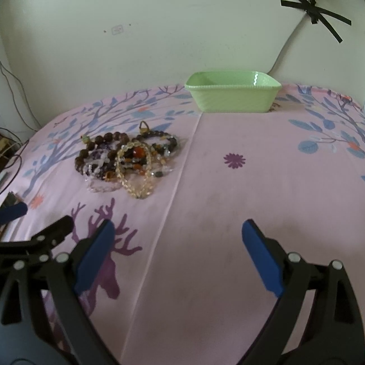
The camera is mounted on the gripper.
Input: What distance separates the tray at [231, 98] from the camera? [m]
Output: I'd say 0.253 meters.
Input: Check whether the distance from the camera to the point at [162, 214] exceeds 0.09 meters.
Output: yes
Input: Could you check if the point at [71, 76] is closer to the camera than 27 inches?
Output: yes
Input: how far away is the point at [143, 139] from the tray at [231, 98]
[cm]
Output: About 15.9 centimeters.
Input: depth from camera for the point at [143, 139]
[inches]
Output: I'd say 10.1 inches.
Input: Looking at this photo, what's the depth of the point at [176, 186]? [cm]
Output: About 18.2 centimeters.
